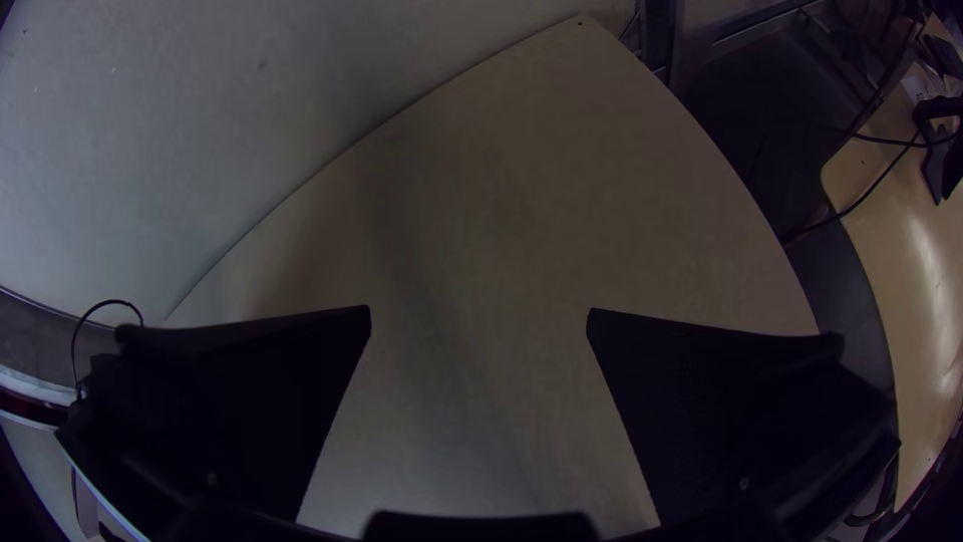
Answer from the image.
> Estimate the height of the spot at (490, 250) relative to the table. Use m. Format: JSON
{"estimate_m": 0.000}
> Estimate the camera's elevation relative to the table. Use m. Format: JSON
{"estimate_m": 0.317}
